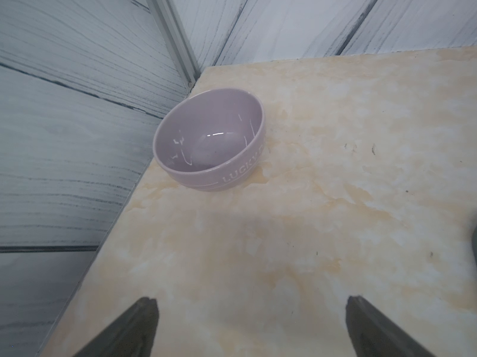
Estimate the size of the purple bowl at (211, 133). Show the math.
Actual size ≈ 10.8 cm
Edge pixels: (153, 139), (264, 139)
Apparent size = 264 − 153 = 111 px
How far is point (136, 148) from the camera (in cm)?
33.7
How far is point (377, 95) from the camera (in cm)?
25.6
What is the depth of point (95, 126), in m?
0.276
